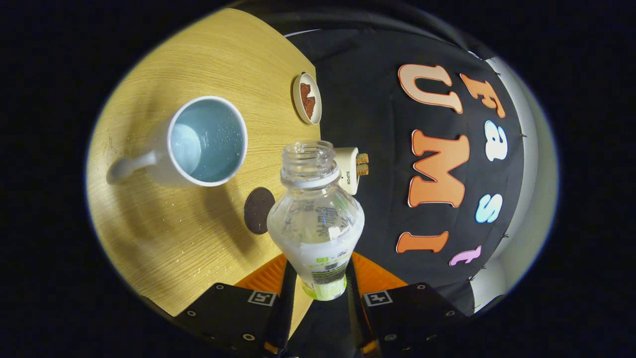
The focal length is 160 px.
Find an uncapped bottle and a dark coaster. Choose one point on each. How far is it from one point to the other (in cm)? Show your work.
Uncapped bottle: pixel (318, 219), depth ≈ 8.0 cm
Dark coaster: pixel (257, 210), depth ≈ 29.8 cm
Gap in the image plane ≈ 13.1 cm
Depth gap = 29.8 − 8.0 = 21.8 cm
Distance = √(gap in the image plane² + depth gap²) = √(13.1² + 21.8²) = 25.4 cm
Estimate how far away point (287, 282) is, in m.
0.09
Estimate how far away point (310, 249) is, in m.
0.08
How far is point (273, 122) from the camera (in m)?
0.36
